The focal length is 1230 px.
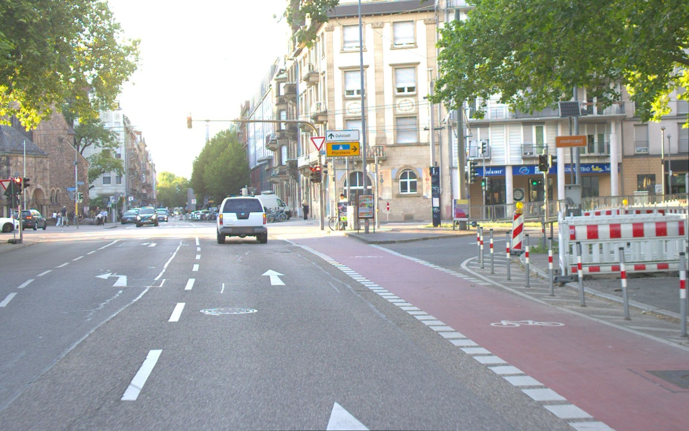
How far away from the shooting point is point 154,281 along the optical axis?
73.8 ft

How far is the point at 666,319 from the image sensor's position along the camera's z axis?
15550 millimetres

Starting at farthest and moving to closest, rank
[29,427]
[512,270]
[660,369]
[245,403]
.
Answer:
[512,270], [660,369], [245,403], [29,427]

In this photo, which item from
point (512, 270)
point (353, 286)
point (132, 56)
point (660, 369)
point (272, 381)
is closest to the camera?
point (272, 381)

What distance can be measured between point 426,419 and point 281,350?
13.1ft

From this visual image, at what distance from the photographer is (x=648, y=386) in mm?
9926

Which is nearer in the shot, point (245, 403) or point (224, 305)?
point (245, 403)

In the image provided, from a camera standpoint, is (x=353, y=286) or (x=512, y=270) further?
(x=512, y=270)

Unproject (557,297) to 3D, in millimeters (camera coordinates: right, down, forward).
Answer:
(3336, 1337, 19059)

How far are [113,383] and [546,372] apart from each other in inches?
147

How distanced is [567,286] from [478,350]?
9.38 metres

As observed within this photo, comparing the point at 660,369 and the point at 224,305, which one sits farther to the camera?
the point at 224,305

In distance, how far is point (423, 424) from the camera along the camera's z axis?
8.33 m

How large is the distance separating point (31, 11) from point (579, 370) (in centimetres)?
3780

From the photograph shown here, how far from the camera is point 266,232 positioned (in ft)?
154

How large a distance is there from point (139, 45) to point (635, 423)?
5394cm

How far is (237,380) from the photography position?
1028 centimetres

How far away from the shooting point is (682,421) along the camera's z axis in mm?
8567

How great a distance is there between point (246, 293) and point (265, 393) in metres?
10.1

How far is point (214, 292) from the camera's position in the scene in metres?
19.6

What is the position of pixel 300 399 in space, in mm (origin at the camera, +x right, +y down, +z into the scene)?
(-318, 1425, 9371)

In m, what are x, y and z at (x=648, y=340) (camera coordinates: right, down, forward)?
(3.30, 1.38, 13.21)

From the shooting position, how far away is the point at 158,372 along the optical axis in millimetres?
10660
